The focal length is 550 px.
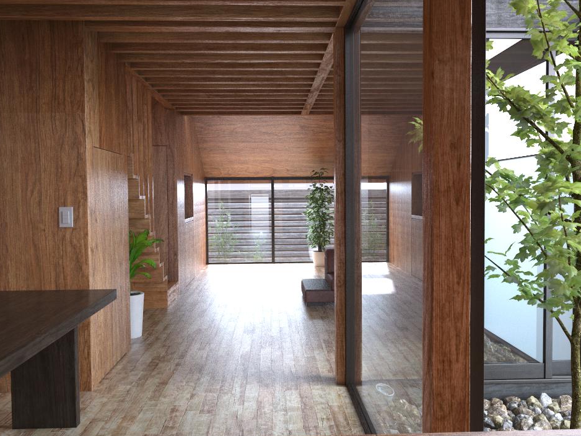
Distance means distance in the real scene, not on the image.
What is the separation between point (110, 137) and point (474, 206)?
122 inches

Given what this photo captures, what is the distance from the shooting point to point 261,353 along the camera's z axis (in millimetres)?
4275

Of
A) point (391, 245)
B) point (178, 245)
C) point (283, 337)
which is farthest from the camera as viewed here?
point (178, 245)

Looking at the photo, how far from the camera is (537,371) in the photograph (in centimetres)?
364

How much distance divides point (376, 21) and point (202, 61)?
2113 mm

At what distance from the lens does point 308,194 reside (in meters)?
9.88

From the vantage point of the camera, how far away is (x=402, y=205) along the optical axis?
2.11 meters

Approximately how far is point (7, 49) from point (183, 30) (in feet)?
3.54

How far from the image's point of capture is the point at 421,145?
1836 mm

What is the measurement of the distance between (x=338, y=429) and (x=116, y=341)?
6.33 feet

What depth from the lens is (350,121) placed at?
3.43 m

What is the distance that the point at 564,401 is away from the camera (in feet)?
11.5

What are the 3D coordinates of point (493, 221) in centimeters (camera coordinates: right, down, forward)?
(133, 2, 359)

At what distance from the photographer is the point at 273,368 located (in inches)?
155

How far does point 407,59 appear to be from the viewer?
2004 mm

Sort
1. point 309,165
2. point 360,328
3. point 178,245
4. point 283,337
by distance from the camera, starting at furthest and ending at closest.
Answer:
1. point 309,165
2. point 178,245
3. point 283,337
4. point 360,328

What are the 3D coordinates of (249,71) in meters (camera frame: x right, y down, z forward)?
(-0.37, -1.30, 4.87)

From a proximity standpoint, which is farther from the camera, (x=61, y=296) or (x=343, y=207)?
(x=343, y=207)

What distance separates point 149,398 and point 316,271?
5.60 metres

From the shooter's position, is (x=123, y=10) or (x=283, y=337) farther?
(x=283, y=337)

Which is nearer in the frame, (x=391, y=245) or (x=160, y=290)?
(x=391, y=245)

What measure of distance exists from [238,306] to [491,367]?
10.2 feet

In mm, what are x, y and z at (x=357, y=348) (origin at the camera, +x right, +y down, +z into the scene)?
(395, 770, 3230)
